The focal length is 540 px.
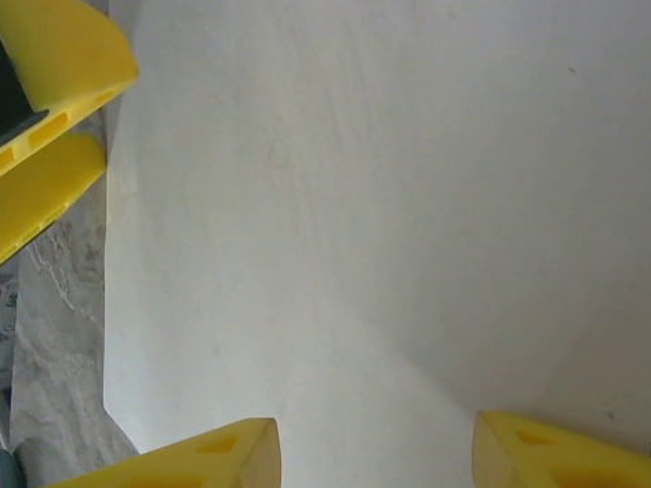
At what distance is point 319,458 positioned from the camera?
13.4 centimetres

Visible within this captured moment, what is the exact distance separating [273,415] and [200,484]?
78 mm

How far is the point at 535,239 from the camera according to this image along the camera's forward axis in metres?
0.09

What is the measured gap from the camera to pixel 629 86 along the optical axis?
0.240 ft

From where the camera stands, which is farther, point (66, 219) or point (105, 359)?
point (66, 219)

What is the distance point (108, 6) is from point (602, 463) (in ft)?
0.74

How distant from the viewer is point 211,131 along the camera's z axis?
162mm

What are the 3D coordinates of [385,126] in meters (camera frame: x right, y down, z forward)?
(0.012, -0.024, 0.110)

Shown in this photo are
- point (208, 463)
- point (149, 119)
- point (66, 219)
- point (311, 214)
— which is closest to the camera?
point (208, 463)

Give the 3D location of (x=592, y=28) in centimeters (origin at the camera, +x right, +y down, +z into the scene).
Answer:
(4.0, -3.2, 7.7)

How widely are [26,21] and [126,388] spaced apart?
6.20 inches

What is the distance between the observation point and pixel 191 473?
73 mm

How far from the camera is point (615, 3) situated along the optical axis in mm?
74

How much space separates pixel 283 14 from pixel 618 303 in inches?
3.99

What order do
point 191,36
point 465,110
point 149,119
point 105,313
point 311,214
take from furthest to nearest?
point 105,313, point 149,119, point 191,36, point 311,214, point 465,110

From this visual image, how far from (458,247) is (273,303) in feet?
0.20

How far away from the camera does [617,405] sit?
3.06 inches

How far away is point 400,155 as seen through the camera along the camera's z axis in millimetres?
107

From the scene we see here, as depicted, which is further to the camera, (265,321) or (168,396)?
(168,396)

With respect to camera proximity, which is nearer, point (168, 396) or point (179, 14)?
point (179, 14)

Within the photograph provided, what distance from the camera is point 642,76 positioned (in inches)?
2.83

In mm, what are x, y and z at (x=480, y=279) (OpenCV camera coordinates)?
(28, 6, 95)
